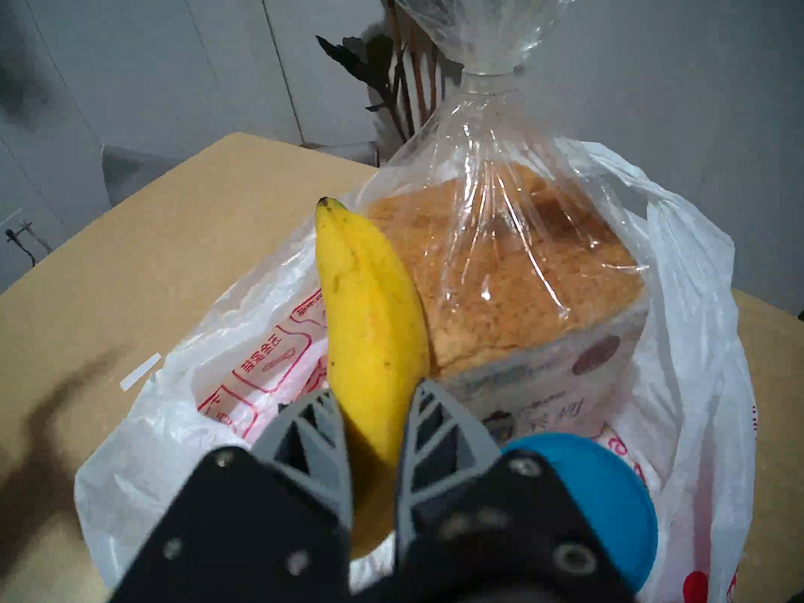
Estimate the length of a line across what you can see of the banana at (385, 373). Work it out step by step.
True size ≈ 3.3 cm
Edge pixels: (327, 379), (429, 369)
Size in pixels = √((429 − 327)² + (379 − 369)²) = 102 px
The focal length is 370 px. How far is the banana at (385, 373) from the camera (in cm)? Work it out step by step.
Depth = focal length × true size / size in pixels = 370 × 3.3 / 102 = 12.0 cm
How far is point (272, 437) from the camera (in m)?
0.086
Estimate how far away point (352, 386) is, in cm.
10.8
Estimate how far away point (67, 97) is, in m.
1.551
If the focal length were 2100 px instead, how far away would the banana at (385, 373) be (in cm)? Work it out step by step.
Depth = focal length × true size / size in pixels = 2100 × 3.3 / 102 = 67.9 cm
